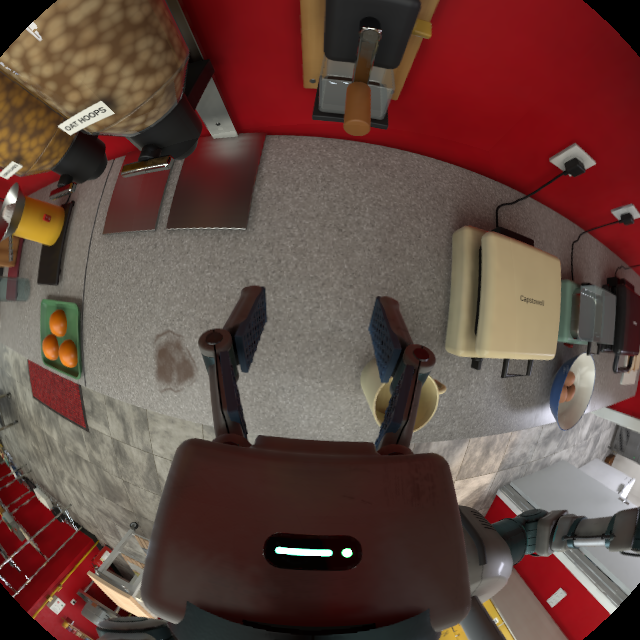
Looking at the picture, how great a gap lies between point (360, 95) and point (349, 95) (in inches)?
0.43

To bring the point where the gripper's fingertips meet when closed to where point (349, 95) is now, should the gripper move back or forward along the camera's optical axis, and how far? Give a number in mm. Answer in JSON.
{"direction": "forward", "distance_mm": 27}

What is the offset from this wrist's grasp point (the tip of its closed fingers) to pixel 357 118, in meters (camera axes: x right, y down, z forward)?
(0.032, -0.169, 0.024)

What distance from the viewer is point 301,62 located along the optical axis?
0.225m

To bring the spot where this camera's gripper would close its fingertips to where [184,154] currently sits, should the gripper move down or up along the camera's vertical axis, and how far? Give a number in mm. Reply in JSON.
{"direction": "up", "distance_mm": 237}

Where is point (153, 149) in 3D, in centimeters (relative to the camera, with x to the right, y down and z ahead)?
(-20.5, -20.9, 20.7)

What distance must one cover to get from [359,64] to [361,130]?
7.1cm

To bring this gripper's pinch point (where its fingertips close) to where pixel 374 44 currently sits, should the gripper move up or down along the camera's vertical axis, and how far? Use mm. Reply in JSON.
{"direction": "up", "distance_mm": 225}

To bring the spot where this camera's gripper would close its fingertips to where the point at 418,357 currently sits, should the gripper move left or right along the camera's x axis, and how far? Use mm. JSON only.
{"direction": "right", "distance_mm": 42}

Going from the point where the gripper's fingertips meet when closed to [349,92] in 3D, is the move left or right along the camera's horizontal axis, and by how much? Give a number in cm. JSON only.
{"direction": "right", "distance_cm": 2.8}

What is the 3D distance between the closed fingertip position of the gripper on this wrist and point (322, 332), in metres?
0.306

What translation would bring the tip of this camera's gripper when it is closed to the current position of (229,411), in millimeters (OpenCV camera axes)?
(-29, 30, -63)

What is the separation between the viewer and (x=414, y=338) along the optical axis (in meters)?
0.445

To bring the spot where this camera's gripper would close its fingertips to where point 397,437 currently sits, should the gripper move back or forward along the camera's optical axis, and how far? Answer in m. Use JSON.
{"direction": "back", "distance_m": 0.060}

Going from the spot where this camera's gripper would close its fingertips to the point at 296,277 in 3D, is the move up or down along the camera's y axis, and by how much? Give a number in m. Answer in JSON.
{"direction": "up", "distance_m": 0.075}

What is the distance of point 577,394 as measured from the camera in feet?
1.388

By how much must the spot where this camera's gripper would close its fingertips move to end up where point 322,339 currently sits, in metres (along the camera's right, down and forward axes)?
(0.005, 0.035, 0.305)

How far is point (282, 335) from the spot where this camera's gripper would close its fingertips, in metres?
0.312

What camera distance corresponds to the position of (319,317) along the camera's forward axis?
0.440 meters
